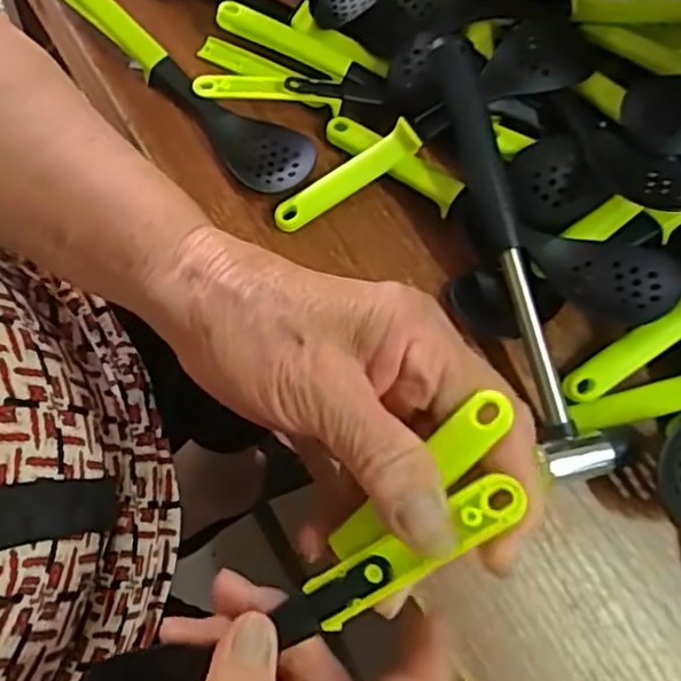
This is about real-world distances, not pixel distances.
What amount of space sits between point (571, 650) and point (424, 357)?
0.163 m

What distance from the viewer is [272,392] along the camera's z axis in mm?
224

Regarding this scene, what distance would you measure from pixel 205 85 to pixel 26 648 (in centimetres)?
27.4

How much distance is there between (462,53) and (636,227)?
4.62 inches

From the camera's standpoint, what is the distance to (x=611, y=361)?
0.336 metres

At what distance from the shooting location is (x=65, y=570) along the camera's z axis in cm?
29.1

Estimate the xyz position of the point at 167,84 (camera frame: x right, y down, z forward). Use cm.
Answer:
(-9.4, -13.7, 35.1)

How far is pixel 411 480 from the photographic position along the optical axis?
21.3 centimetres

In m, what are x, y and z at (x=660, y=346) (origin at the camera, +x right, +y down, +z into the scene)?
(0.135, 0.001, 0.339)

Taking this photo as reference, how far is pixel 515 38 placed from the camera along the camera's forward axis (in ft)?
1.198

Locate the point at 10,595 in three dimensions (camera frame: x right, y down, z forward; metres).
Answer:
(-0.129, 0.098, 0.256)

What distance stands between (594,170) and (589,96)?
0.048 metres

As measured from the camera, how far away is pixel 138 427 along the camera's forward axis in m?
0.394

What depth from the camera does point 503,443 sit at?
222 mm

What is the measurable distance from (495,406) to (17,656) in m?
0.213

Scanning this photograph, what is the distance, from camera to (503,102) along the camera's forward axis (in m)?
0.354

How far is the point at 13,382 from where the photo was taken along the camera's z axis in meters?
0.279

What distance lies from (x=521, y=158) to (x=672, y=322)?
99 millimetres
